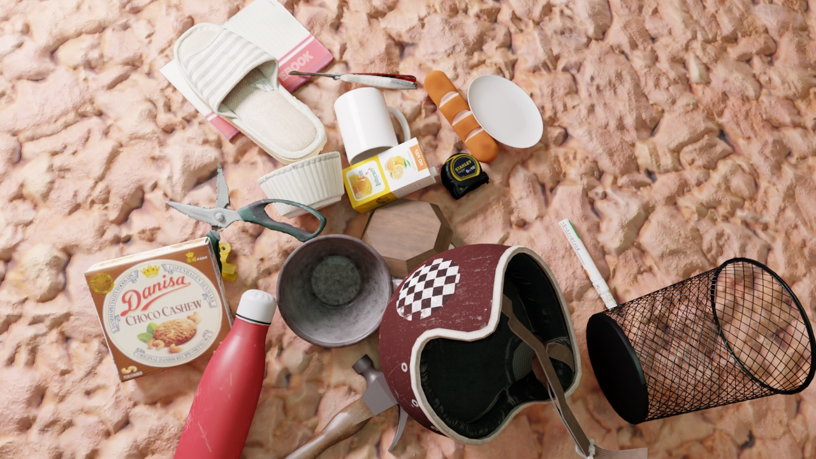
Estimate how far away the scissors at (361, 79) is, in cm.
84.3
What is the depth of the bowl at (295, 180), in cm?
78.5
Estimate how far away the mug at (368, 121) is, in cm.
84.5
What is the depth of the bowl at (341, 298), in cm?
75.8
